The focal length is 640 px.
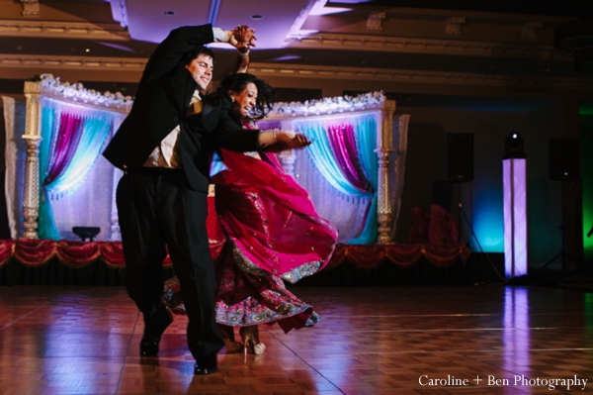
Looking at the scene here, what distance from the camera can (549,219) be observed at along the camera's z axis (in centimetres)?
1062

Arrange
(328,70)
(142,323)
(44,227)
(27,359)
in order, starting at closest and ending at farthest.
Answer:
(27,359)
(142,323)
(44,227)
(328,70)

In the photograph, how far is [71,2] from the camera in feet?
27.7

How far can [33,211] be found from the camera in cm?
801

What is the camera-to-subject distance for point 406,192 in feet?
35.0

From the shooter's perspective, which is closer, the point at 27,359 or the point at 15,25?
the point at 27,359

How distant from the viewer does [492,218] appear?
1091cm

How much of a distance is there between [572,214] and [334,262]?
4.71 meters

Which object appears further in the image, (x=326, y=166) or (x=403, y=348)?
(x=326, y=166)

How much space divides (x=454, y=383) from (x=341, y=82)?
831cm

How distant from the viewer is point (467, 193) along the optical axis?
432 inches

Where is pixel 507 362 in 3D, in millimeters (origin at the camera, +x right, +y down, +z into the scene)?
(824, 645, 2508)

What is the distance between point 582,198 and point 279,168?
9983mm

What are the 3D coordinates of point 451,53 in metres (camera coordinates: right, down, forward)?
(2.22, -2.05, 9.20)

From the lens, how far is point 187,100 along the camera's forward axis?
7.70 ft

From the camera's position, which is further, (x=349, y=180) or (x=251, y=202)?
(x=349, y=180)

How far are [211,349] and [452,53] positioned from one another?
7.83 metres

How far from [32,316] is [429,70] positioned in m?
7.59

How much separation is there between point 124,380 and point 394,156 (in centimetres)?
743

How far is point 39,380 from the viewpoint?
2.08 meters

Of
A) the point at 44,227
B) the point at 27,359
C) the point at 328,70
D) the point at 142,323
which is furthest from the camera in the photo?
the point at 328,70

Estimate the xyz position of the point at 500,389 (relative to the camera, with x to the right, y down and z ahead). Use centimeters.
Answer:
(64, 60, 201)

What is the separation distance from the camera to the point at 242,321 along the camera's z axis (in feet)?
8.98
